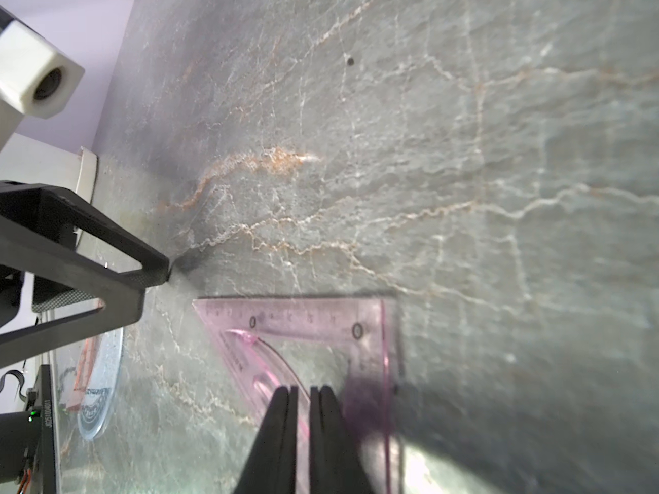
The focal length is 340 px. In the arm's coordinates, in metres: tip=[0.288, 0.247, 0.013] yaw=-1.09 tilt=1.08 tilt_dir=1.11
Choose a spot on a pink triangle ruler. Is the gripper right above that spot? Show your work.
Pink triangle ruler: pixel (315, 335)
Where the gripper would land: (327, 404)
Gap right in the image: about -0.004 m
Gap up in the image: about 0.018 m
Image right, in the arm's axes = (cos(yaw), sin(yaw)) = (cos(-1.09), sin(-1.09)) = (0.462, -0.887)
Image up, in the arm's axes = (-sin(yaw), cos(yaw)) = (0.887, 0.462)
Move = gap right * image right + gap up * image up = -0.004 * (0.462, -0.887) + 0.018 * (0.887, 0.462) = (0.014, 0.012) m
Goal = tip + move = (0.288, 0.247) + (0.014, 0.012) = (0.302, 0.259) m
Length of the move = sqrt(0.014^2 + 0.012^2) = 0.018 m
Lined up (within 0.02 m)? 0.018 < 0.02, so yes
